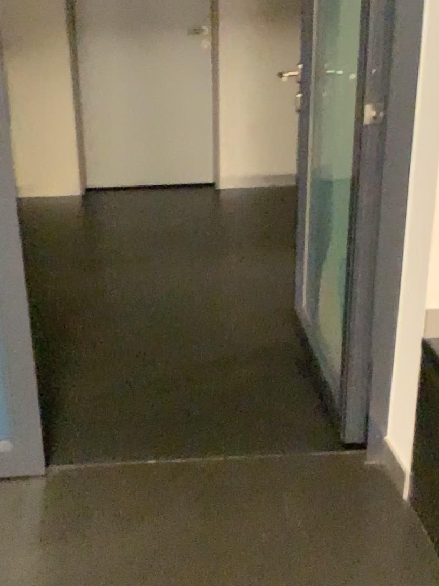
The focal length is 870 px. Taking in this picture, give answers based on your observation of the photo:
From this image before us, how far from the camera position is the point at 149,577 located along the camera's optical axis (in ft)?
6.86

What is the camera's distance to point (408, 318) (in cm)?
221

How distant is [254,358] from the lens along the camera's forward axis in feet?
11.0

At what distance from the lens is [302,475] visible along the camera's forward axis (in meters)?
2.51

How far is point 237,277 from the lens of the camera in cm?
428

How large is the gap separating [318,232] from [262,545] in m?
1.35

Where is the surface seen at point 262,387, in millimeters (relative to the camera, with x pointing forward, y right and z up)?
(3102, 153, -337)

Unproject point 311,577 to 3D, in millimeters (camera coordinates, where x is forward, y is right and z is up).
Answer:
(2089, 222, -689)

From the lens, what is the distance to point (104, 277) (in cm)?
426

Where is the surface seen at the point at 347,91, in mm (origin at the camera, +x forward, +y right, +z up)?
(3007, 435, 686)

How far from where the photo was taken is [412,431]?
7.41 ft

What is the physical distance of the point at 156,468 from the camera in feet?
8.42

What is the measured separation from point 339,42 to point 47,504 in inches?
70.3

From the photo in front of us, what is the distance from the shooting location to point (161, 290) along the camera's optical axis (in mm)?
4103
